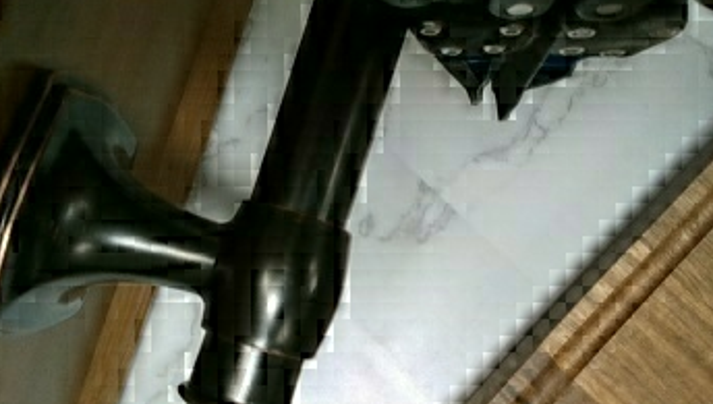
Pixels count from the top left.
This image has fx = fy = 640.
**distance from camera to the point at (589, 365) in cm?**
19.3 centimetres

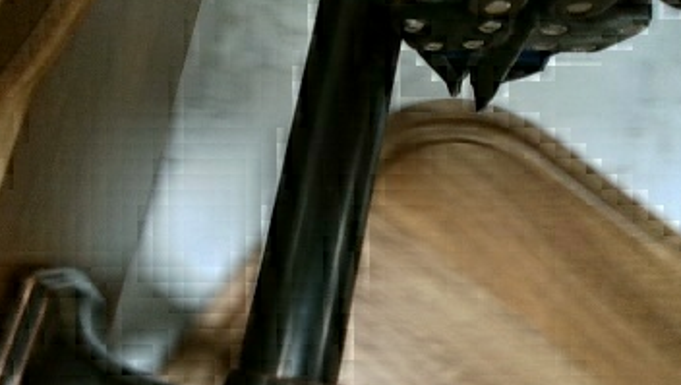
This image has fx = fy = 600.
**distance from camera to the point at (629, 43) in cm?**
24.3 centimetres

